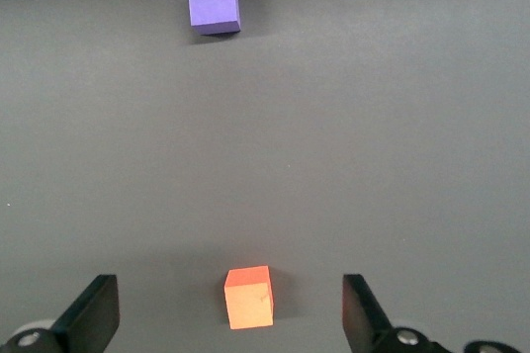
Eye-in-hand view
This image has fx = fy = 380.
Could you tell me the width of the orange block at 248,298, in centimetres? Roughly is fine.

about 6 cm

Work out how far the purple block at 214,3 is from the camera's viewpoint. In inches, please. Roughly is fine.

about 19 in

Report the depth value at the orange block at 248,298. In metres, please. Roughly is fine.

about 0.52 m

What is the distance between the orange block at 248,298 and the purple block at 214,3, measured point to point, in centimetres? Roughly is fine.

about 39 cm

